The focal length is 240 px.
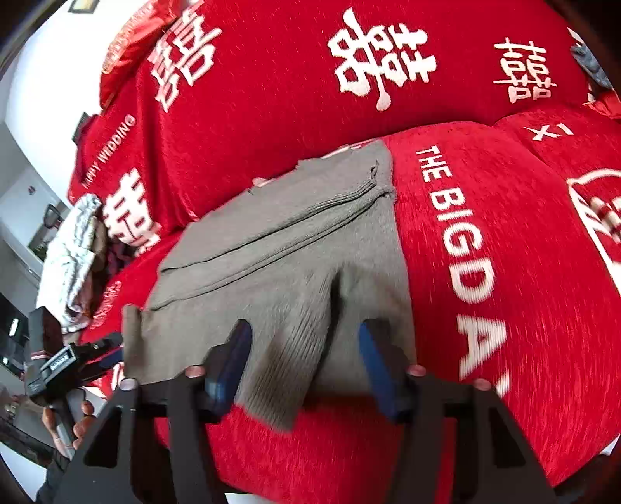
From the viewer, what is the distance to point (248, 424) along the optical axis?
154mm

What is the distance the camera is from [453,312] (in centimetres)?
12.8

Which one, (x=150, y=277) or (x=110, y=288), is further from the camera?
(x=110, y=288)

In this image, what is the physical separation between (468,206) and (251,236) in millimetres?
233

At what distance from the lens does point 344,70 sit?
0.301 m

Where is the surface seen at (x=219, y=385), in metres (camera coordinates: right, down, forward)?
(-0.029, 0.041, 0.069)

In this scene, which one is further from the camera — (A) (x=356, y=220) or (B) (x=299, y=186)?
(B) (x=299, y=186)

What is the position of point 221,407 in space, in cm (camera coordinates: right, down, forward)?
(-2.7, 4.7, 6.5)

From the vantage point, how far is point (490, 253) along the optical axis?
0.134m

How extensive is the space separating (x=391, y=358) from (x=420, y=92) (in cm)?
42.8

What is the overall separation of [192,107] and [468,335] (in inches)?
23.31

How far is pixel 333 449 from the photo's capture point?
4.56 inches

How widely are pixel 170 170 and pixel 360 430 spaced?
0.664m

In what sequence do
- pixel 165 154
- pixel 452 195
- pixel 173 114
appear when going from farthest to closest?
pixel 165 154
pixel 173 114
pixel 452 195

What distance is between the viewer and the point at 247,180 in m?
0.503

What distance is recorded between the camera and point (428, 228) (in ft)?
0.586

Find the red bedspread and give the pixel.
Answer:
(524, 271)

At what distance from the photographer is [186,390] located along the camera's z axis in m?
0.063
